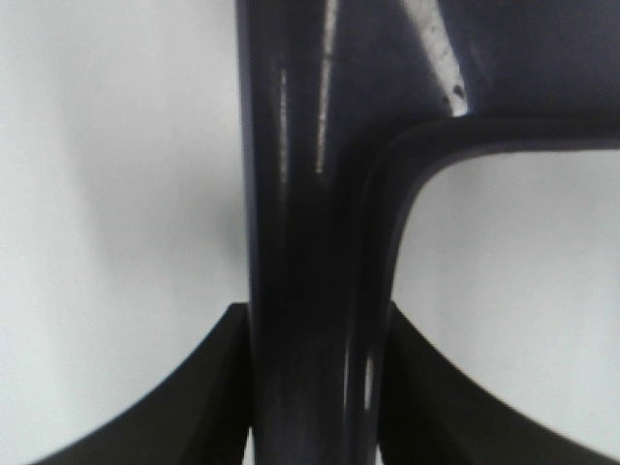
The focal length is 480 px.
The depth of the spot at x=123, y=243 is 16.4 cm.
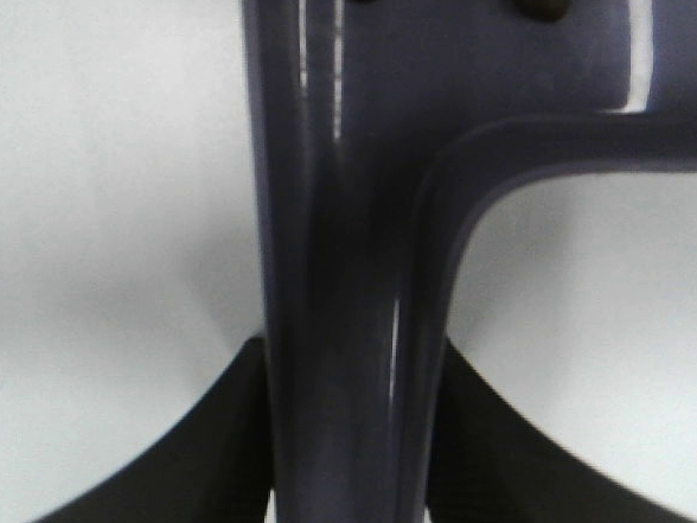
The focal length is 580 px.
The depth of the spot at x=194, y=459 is 7.7 cm.
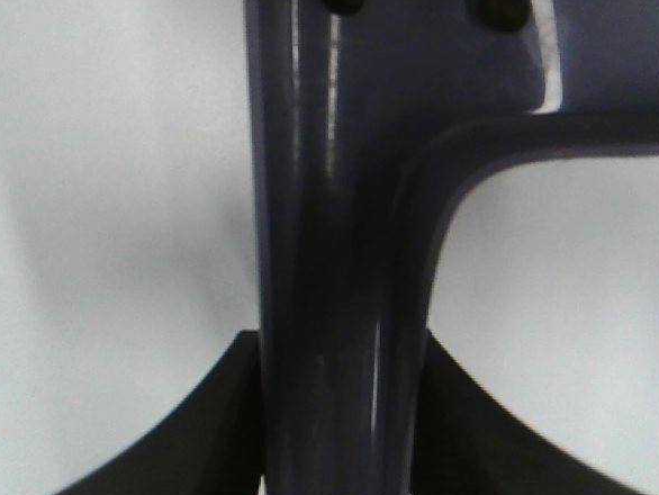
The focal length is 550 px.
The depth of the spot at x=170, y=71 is 13.1 cm.
